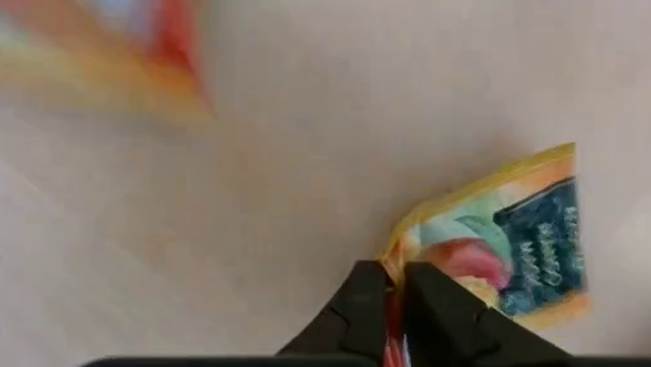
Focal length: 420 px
Can you tell how far the spot at pixel x=37, y=347 is from the camera? A rough figure will do.
Answer:
10 centimeters
What's the distance between the orange-yellow tea sachet at x=516, y=243 and the spot at pixel x=224, y=69? A rough figure will do.
Answer:
9 centimeters
So how far away from us is the orange-yellow tea sachet at x=516, y=243 in this picture? A rough figure will do.
Answer:
11 centimeters
Report the depth value at the spot at pixel x=563, y=51. A rough figure will do.
Answer:
10 centimeters
quick q: the spot at pixel x=642, y=174 farther from cam than the spot at pixel x=224, y=69? Yes or no?
Answer:
yes
